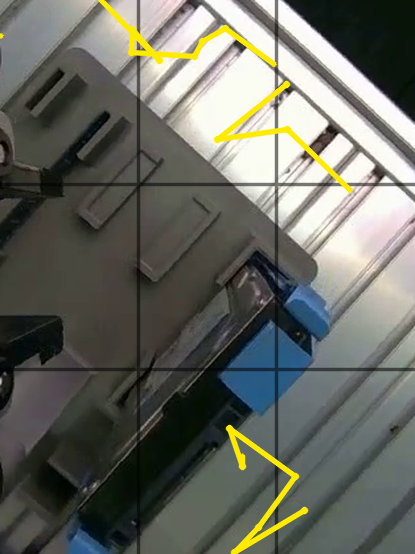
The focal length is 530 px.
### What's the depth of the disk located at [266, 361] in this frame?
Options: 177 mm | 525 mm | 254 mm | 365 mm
177 mm

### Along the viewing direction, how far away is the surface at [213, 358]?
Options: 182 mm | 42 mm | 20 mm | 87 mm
182 mm

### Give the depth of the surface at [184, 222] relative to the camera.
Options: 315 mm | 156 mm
315 mm

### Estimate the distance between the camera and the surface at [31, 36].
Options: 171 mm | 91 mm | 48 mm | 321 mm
321 mm

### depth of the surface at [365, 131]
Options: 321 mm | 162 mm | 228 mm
321 mm

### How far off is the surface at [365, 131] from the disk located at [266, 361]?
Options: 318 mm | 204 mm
204 mm

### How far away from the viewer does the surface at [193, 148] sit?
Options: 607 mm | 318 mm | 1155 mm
318 mm

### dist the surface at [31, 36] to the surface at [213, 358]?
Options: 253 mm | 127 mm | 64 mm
253 mm

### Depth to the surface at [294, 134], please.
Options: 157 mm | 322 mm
322 mm

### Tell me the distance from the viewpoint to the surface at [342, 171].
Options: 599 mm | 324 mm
324 mm

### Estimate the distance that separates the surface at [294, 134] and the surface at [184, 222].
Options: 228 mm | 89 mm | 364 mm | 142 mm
89 mm

